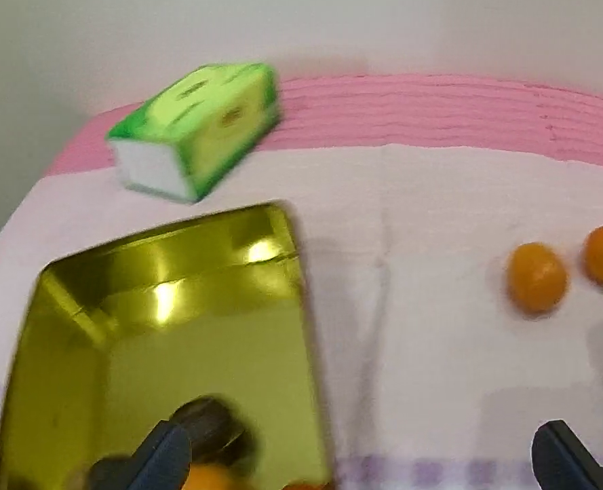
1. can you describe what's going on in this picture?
it's a slightly blurry view of a table with a pale cloth that has a pink band along the back. a shiny gold-coloured tray holds a few dark and orange items, with a green and white box behind it. a couple of small orange round things sit on the cloth over to the right.
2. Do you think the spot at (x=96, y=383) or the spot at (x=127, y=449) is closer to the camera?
spot at (x=127, y=449)
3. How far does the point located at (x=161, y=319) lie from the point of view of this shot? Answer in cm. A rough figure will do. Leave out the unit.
25
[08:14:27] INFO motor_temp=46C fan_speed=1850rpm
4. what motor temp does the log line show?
the log line shows a motor temp of 46c.
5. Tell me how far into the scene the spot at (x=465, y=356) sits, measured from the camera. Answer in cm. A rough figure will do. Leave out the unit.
20
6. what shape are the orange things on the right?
round, like little balls
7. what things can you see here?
a shiny tray, a box, round orange things, some dark items, a cloth and gripper tips
